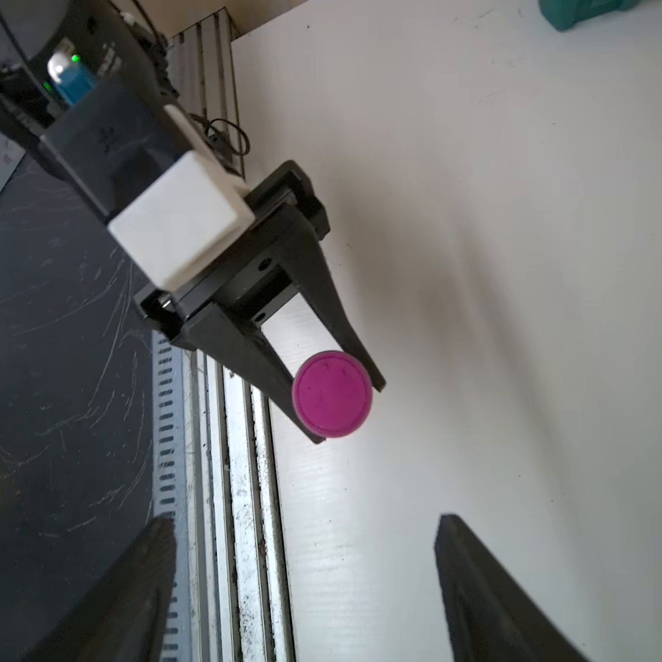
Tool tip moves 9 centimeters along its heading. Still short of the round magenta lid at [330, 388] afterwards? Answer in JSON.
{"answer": false}

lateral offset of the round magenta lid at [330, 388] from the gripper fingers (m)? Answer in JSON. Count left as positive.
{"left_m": -0.012}

